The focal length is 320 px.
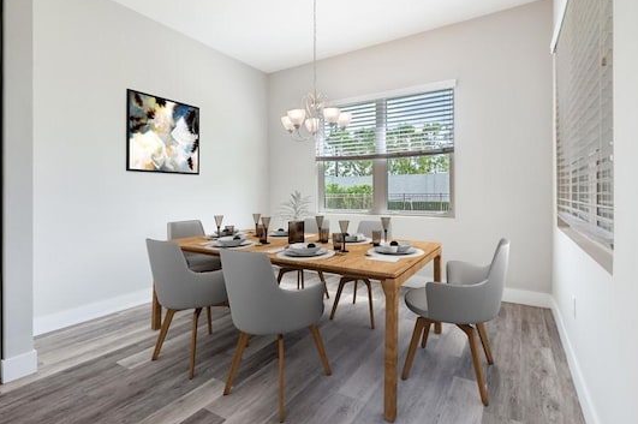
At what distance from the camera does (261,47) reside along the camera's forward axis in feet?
13.2

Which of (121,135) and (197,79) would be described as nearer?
(121,135)

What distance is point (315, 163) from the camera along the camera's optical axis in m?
4.56

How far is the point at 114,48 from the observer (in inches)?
123

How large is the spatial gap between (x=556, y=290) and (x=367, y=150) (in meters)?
2.50

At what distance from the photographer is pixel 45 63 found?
2.67 metres

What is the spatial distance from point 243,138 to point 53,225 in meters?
2.41

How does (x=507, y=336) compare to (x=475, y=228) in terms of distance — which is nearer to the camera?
(x=507, y=336)

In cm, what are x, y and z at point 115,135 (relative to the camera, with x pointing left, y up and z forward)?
(196, 75, 316)

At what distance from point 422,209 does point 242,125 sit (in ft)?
8.82

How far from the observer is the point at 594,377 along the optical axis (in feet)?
4.90

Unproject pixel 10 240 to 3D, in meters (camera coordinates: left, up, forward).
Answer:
(1.85, -0.17, 2.01)

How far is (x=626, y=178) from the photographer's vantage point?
106 centimetres

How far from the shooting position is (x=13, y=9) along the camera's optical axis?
197 cm

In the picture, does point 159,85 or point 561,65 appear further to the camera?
point 159,85

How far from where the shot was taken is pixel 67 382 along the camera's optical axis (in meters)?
2.00

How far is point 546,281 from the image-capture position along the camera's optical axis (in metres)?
3.06

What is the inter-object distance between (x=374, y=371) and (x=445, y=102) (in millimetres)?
2895

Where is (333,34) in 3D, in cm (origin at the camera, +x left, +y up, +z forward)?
(-17, 206, 365)

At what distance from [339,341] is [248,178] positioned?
286 centimetres

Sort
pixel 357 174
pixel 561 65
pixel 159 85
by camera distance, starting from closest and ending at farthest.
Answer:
1. pixel 561 65
2. pixel 159 85
3. pixel 357 174

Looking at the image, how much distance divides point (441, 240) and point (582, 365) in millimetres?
1928

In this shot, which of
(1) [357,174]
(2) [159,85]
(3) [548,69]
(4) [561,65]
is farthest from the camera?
(1) [357,174]
